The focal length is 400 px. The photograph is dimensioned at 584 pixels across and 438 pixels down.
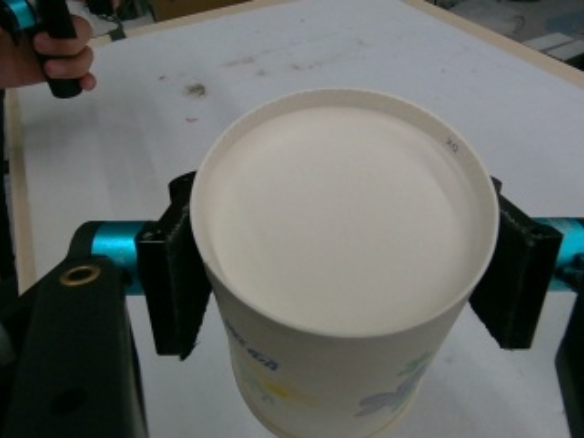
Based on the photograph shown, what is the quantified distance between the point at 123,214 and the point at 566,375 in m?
0.286

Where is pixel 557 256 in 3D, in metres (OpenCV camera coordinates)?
(0.053, 0.007, 0.078)

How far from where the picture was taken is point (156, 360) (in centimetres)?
21.8

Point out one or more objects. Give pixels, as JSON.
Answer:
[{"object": "cup", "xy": [342, 208]}]

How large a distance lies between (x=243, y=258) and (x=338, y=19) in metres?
0.532

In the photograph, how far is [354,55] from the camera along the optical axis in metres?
0.455

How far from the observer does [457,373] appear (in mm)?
206

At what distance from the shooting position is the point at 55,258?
0.889ft

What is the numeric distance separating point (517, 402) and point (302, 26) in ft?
1.573

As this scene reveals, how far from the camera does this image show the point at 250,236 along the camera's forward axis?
3.25 inches

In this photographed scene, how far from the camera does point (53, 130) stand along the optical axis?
376 millimetres

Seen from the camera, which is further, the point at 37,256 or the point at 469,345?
the point at 37,256

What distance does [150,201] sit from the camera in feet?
0.999

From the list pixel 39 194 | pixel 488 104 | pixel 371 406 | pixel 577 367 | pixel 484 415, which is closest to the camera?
pixel 577 367

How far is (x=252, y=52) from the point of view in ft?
1.546

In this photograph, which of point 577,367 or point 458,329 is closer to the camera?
point 577,367

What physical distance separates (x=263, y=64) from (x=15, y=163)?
0.863 feet

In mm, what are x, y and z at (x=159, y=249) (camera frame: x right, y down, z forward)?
(-26, 6, 78)
